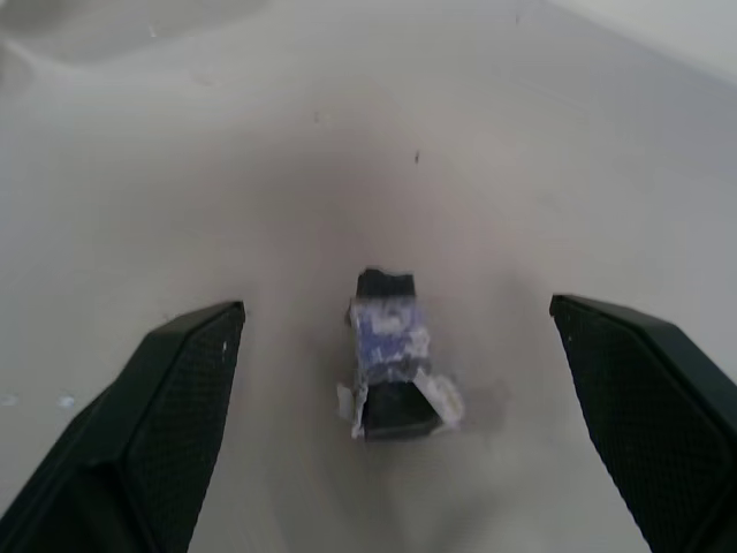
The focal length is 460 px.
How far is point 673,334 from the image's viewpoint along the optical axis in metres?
0.073

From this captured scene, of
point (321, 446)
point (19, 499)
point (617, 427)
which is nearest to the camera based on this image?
point (19, 499)

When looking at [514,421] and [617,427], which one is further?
[514,421]

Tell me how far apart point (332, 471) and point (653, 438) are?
0.062m

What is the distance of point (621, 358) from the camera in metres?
0.076

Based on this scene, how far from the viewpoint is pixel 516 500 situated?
0.320ft

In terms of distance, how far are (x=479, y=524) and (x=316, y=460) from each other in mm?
37

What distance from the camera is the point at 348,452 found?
0.102m

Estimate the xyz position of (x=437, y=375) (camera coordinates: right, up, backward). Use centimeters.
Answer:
(1.8, -2.4, -11.0)

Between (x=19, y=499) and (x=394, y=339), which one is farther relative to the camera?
(x=394, y=339)

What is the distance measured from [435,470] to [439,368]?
0.077 feet

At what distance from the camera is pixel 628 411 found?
0.242 ft

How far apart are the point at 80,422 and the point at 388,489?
0.064 meters

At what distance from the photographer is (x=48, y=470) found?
0.182 feet

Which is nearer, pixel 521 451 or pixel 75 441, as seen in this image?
pixel 75 441

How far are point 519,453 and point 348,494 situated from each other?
40 mm

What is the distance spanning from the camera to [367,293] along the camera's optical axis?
0.106m

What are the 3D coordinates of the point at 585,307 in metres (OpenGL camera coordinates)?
(0.044, -0.006, -0.089)

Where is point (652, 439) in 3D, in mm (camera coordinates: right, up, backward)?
(44, -25, -68)

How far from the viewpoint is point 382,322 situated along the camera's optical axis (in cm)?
10.1

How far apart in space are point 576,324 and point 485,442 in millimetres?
34

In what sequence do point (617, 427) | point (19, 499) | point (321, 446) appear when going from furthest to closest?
point (321, 446)
point (617, 427)
point (19, 499)

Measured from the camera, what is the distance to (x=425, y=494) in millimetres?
99
